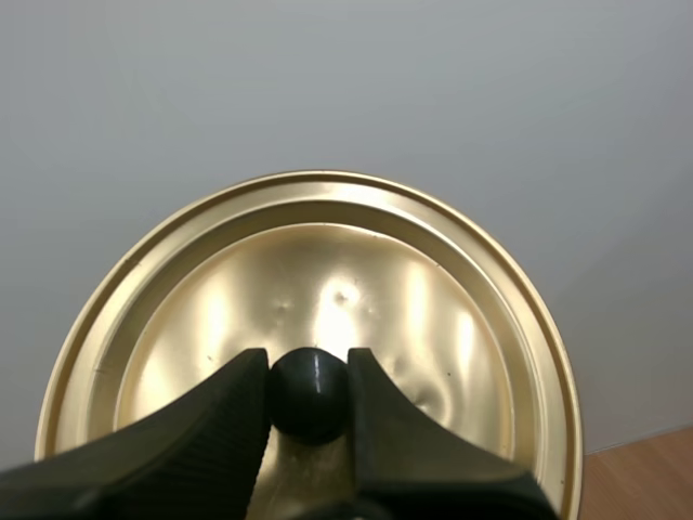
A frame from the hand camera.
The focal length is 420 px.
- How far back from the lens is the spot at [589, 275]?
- 51.0 centimetres, roughly.
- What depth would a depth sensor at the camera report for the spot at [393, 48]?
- Its depth is about 37.3 centimetres.
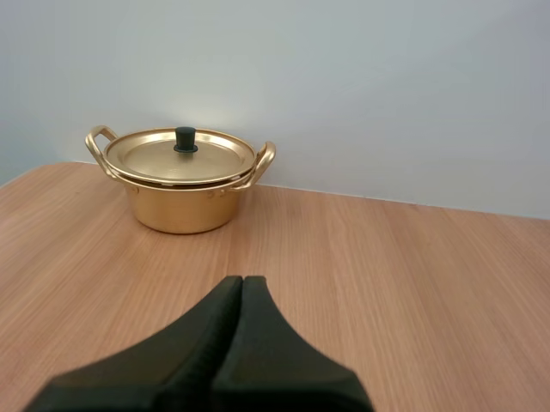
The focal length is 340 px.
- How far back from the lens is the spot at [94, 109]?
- 46.2 centimetres, roughly.
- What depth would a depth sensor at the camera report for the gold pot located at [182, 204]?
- Its depth is about 34.3 centimetres.
